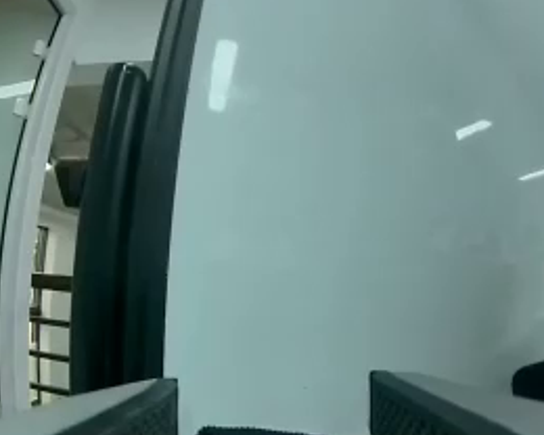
Let me know whether the point at column 304, row 44 is farther from the camera than 7 centimetres.
Yes
Let me know whether the point at column 310, row 111 is farther from the camera than 20 centimetres.
No
Let me know whether the point at column 522, row 268 is farther from the camera than 10 centimetres.
Yes
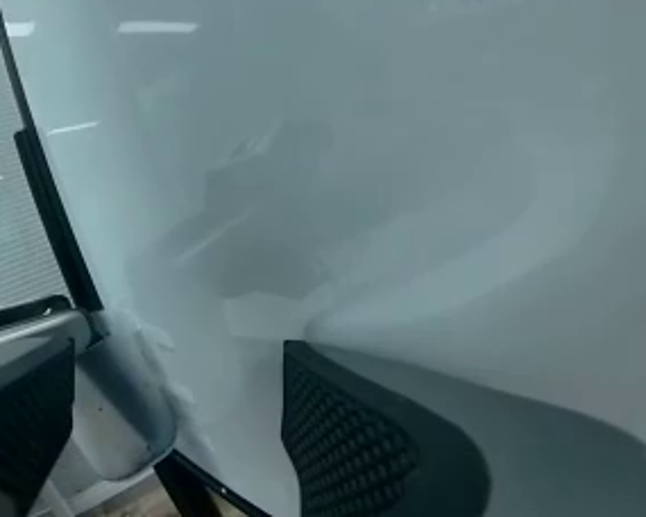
Let me know whether the point at column 98, row 218 is farther from the camera than 8 centimetres.
Yes
Let me know whether the point at column 230, row 259 is farther from the camera than 20 centimetres.
No
Let me know whether the point at column 375, row 270 is farther from the camera than 20 centimetres.
No
